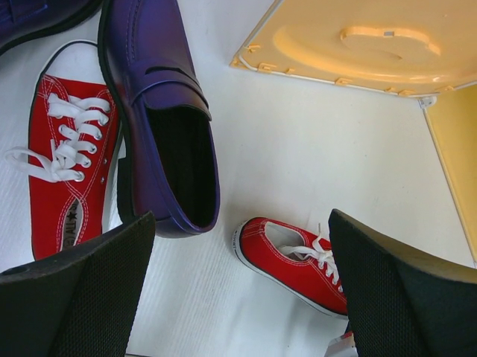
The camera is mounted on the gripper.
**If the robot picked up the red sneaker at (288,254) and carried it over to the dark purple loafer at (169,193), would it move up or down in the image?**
up

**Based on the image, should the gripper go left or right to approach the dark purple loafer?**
left

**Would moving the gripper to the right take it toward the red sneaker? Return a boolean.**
true

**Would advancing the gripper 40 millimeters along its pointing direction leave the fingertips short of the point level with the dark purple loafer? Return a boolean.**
true

